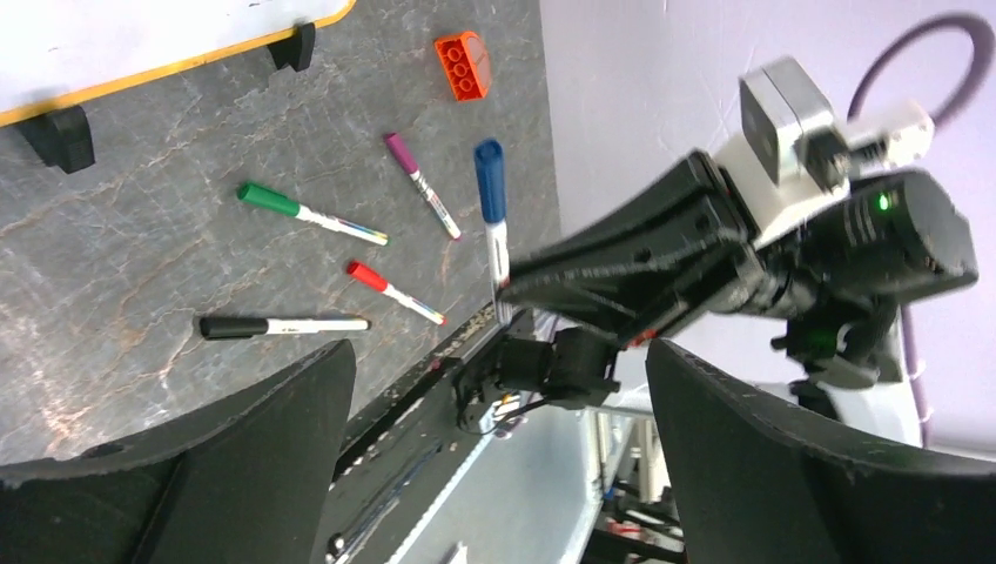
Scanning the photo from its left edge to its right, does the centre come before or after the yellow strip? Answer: after
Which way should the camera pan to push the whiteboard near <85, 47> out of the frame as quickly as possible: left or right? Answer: right
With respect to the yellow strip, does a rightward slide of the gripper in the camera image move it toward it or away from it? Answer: away from it
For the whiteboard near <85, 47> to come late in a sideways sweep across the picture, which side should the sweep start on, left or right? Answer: right
